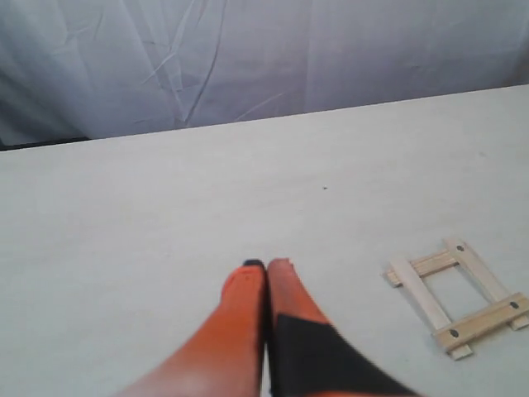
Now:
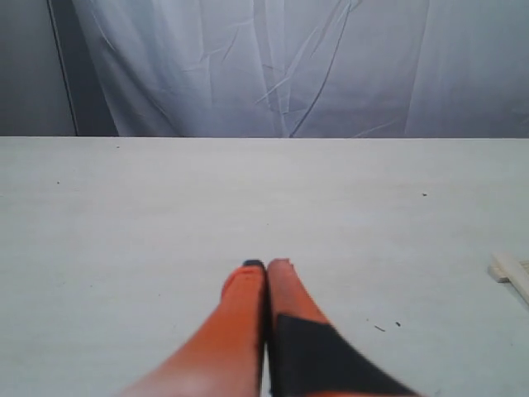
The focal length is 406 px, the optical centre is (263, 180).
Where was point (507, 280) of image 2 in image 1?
[401, 285]
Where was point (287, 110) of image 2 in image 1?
[180, 87]
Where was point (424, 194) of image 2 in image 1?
[324, 188]
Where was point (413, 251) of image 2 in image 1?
[315, 264]
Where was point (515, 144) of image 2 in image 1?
[407, 106]
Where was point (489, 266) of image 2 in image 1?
[385, 272]
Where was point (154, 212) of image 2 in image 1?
[33, 263]
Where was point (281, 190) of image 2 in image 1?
[179, 206]
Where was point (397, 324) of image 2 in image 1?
hidden
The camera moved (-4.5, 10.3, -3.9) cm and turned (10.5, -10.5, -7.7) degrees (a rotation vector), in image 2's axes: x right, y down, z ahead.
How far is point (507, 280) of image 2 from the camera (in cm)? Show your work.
In image 1: (401, 285)
Lens distortion: small
With the camera's turn undone = (401, 285) rotated by (-10.5, 10.5, 7.7) degrees = (481, 409)
Disparity in y = 409 - 280 = 129 px
Pixels from centre = 409 - 180 = 229 px
Depth = (focal length · move down - pixels from centre · move ahead) / disparity = (406 · 10.3 - 229 · (-3.9)) / 129 = (4181.8 - (-893.1)) / 129 = 5074.9 / 129 = 39.3 cm
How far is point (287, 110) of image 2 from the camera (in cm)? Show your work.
In image 1: (180, 87)
Lens distortion: small
With the camera's turn undone = (180, 87) rotated by (-10.5, 10.5, 7.7) degrees = (264, 159)
Disparity in y = 159 - 110 = 49 px
Pixels from centre = 159 - 180 = -21 px
Depth = (focal length · move down - pixels from centre · move ahead) / disparity = (406 · 10.3 - (-21) · (-3.9)) / 49 = (4181.8 - 81.9) / 49 = 4099.9 / 49 = 83.7 cm
